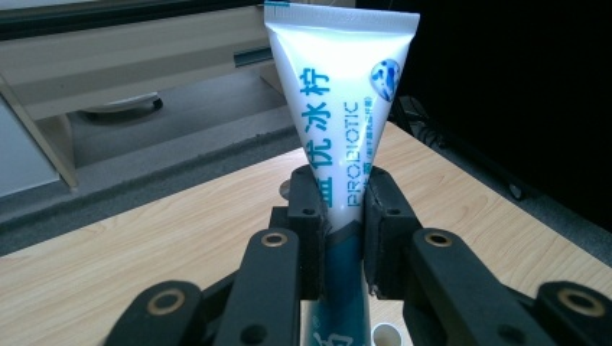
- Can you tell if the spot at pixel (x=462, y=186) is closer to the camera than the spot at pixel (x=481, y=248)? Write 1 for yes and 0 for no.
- 0
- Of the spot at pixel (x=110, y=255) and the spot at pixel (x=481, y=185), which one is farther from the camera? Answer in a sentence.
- Depth comparison of the spot at pixel (x=481, y=185) and the spot at pixel (x=110, y=255): the farther is the spot at pixel (x=481, y=185).
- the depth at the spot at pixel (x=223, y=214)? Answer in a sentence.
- From where the picture was taken, the spot at pixel (x=223, y=214) is about 16.9in away.
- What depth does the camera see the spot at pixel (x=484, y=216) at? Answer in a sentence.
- Looking through the camera, the spot at pixel (x=484, y=216) is about 16.7in away.
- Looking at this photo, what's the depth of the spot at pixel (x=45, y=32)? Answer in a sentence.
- From the viewpoint of this photo, the spot at pixel (x=45, y=32) is 30.6in away.
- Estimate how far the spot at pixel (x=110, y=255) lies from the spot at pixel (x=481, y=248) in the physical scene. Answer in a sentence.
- Taking depth into account, the spot at pixel (x=481, y=248) and the spot at pixel (x=110, y=255) are 17.9in apart.
